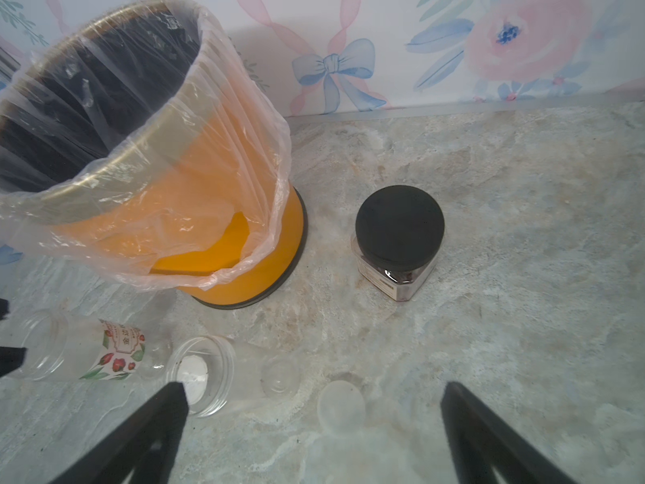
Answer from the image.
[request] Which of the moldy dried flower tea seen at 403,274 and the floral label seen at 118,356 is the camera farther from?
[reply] the floral label
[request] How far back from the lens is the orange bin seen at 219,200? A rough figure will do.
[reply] roughly 24 centimetres
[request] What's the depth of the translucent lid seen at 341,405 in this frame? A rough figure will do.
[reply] roughly 33 centimetres
